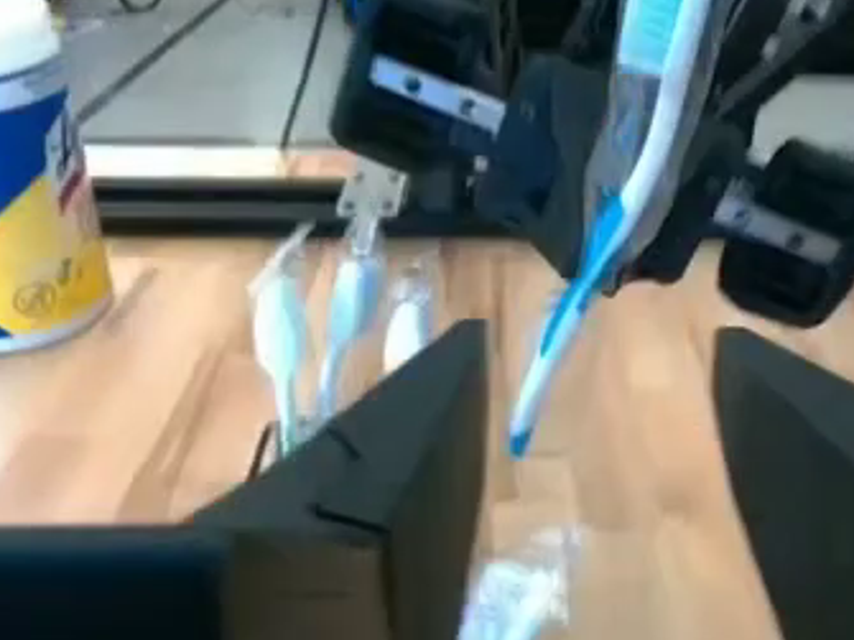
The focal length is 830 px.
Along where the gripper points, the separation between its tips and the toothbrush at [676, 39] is 115 millimeters.
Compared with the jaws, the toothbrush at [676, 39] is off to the right.
